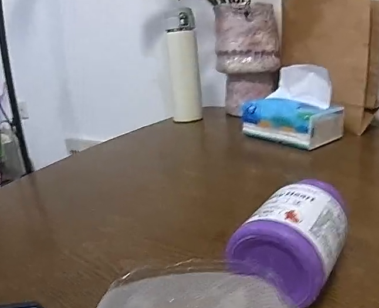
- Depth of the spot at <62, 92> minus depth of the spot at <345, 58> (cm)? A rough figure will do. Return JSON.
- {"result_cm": 76}
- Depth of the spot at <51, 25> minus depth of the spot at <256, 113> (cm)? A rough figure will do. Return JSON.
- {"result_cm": 71}
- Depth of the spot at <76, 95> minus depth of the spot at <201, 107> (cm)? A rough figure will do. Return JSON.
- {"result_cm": 56}
